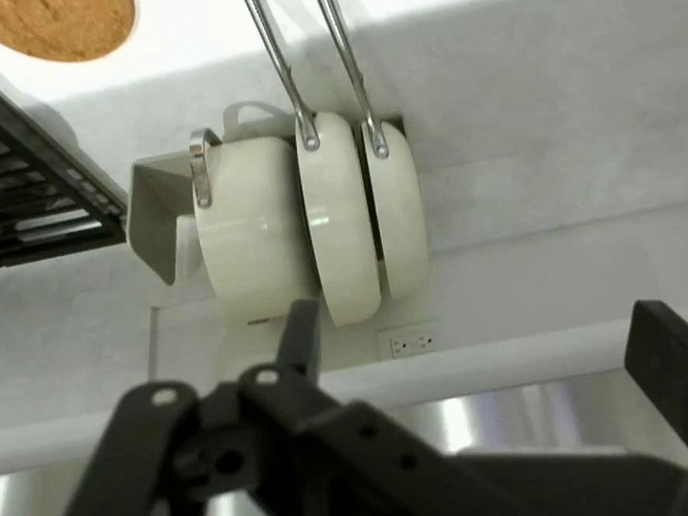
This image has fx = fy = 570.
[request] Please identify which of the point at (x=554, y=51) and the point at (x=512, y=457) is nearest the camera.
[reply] The point at (x=512, y=457).
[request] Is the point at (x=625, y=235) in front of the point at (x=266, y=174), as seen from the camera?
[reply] No.
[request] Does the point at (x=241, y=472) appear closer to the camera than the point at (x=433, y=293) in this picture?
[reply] Yes.
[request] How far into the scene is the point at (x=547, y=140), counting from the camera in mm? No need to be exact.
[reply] Around 968mm.
